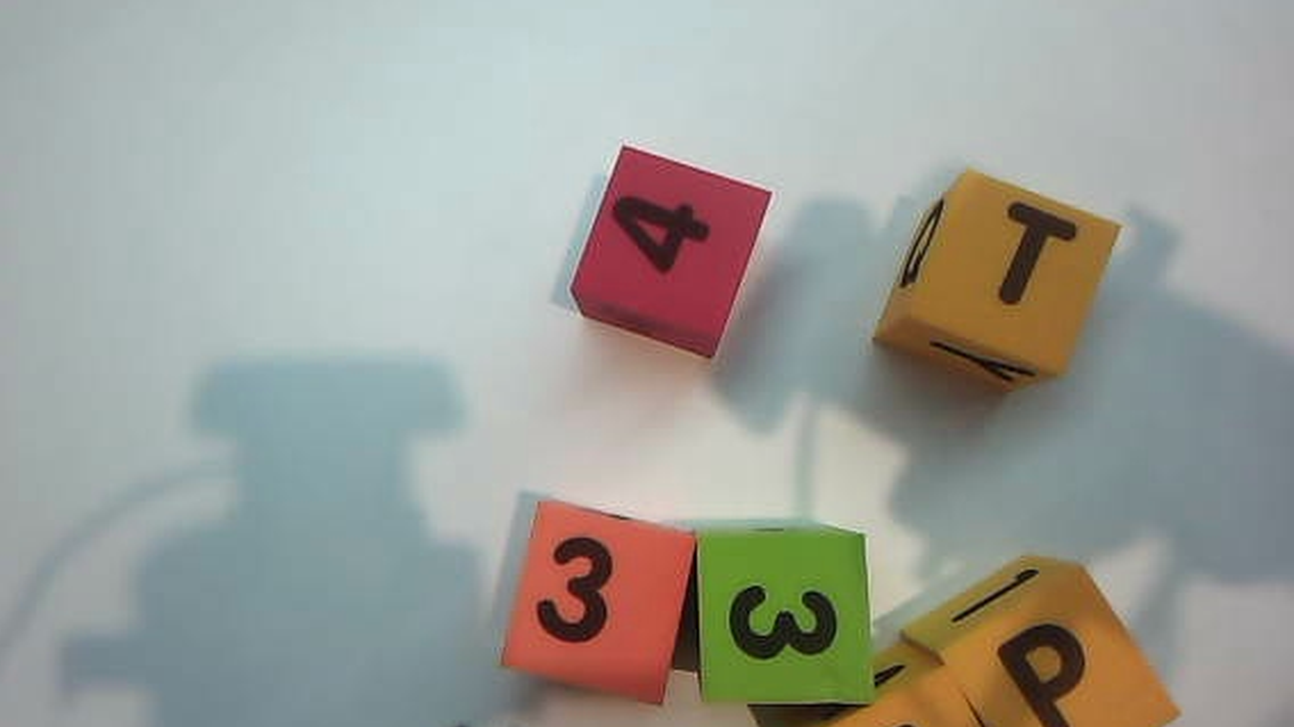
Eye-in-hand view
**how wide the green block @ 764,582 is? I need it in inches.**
2.0 in

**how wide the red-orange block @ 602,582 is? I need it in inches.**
1.9 in

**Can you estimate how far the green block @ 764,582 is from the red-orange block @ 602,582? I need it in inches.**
1.9 in

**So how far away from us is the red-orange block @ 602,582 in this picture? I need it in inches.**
12.4 in

